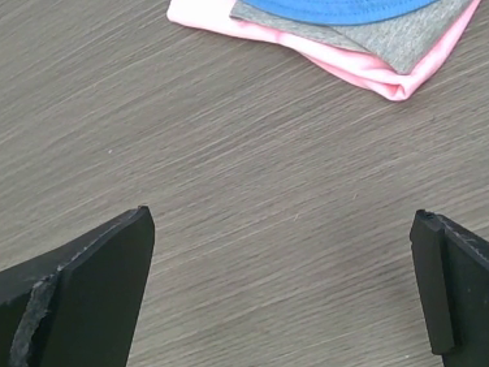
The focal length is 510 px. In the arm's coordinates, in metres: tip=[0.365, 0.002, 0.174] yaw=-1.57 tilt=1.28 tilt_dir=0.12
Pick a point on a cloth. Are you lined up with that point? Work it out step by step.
Cloth: pixel (202, 4)
Where the gripper would land if it went straight down: (389, 295)
Offset right in the picture ≈ -0.121 m
Offset up in the picture ≈ 0.215 m
Picture right, in the arm's axes = (cos(yaw), sin(yaw)) = (cos(-1.57), sin(-1.57)) = (0.001, -1.000)
Picture up, in the arm's axes = (-sin(yaw), cos(yaw)) = (1.000, 0.001)
Move = offset right * picture right + offset up * picture up = -0.121 * (0.001, -1.000) + 0.215 * (1.000, 0.001) = (0.215, 0.121) m
Target = tip + move = (0.365, 0.002) + (0.215, 0.121) = (0.580, 0.123) m
Length of the move = sqrt(0.215^2 + 0.121^2) = 0.247 m
Lined up (within 0.02 m)? 0.247 >= 0.02, so no
